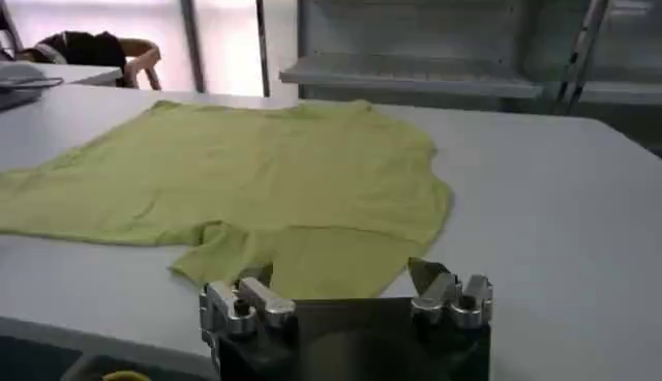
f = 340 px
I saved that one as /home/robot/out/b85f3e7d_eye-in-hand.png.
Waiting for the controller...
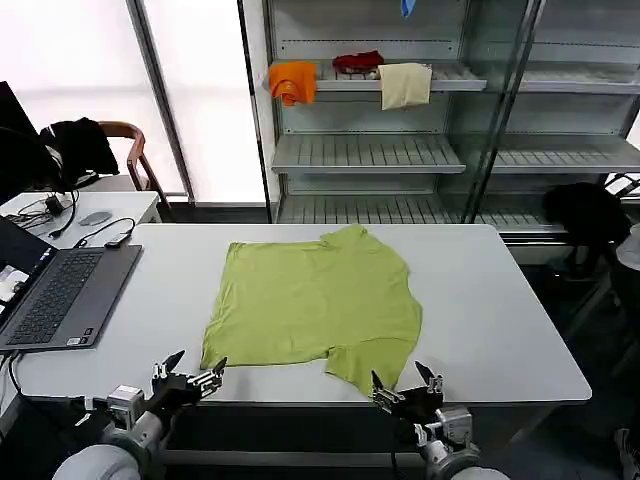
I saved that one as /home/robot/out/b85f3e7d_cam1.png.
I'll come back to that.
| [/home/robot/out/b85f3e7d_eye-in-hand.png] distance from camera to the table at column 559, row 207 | 0.377 m. |
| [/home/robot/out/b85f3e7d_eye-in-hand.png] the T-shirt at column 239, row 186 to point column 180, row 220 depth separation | 0.060 m. |
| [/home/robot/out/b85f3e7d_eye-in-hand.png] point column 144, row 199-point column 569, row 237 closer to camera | Point column 569, row 237. |
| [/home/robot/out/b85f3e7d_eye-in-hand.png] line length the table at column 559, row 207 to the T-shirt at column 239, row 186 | 0.364 m. |
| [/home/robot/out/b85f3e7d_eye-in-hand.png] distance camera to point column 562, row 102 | 1.033 m. |
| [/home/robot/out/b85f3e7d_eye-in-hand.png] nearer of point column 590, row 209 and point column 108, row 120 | Point column 590, row 209. |
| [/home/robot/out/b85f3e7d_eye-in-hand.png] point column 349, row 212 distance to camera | 0.364 m. |
